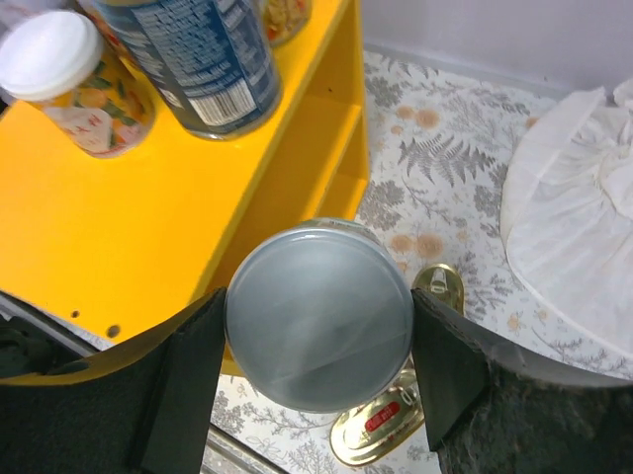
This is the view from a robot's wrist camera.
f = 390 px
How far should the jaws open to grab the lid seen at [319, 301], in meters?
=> 0.061
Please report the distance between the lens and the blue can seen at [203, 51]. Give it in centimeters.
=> 20.7
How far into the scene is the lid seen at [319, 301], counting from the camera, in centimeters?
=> 12.6
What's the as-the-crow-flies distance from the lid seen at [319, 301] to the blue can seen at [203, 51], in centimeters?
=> 16.0
